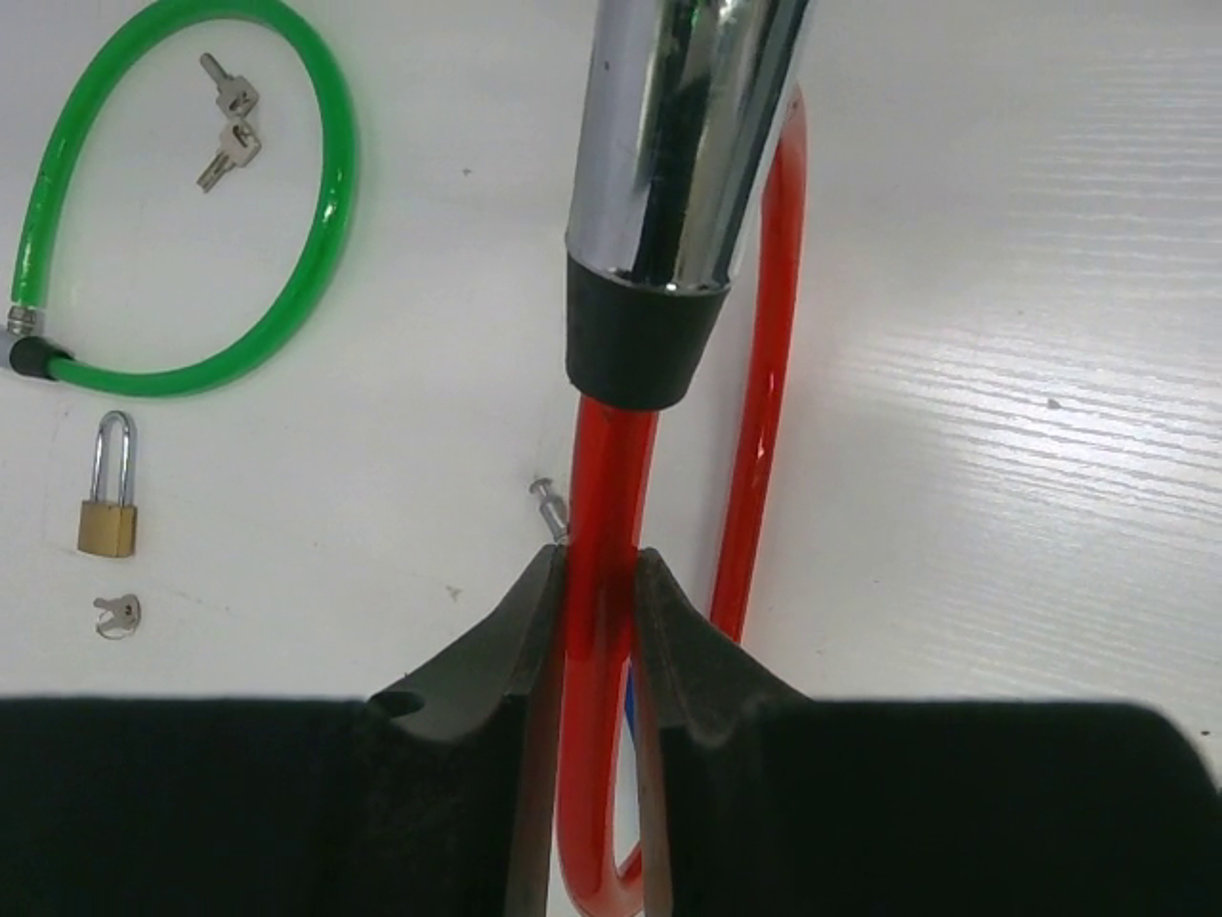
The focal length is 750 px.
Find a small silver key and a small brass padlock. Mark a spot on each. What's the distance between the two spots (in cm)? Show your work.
Small silver key: pixel (239, 142), depth ≈ 33.8 cm
Small brass padlock: pixel (107, 524), depth ≈ 36.8 cm
Difference across the image ≈ 19.6 cm
Depth difference = 36.8 − 33.8 = 3.0 cm
Total distance = √(difference across the image² + depth difference²) = √(19.6² + 3.0²) = 19.8 cm
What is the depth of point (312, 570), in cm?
33.5
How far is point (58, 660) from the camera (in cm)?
40.1
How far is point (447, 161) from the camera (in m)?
0.30
